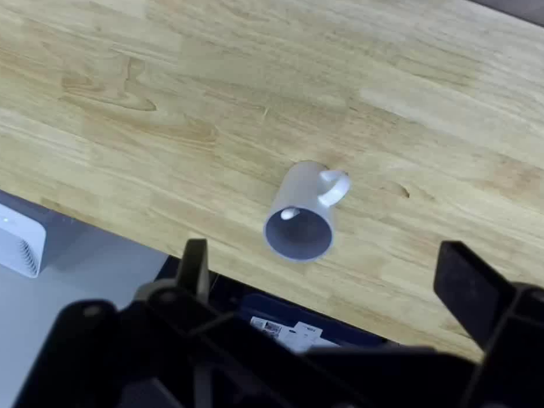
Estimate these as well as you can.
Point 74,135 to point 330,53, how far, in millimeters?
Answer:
Roughly 406 mm
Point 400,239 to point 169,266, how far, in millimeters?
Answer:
Roughly 973 mm
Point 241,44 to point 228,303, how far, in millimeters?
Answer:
Roughly 832 mm
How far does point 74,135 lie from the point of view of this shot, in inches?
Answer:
Roughly 25.5 in
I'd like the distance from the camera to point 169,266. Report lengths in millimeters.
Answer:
Roughly 1436 mm
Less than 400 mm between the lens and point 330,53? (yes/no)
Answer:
No
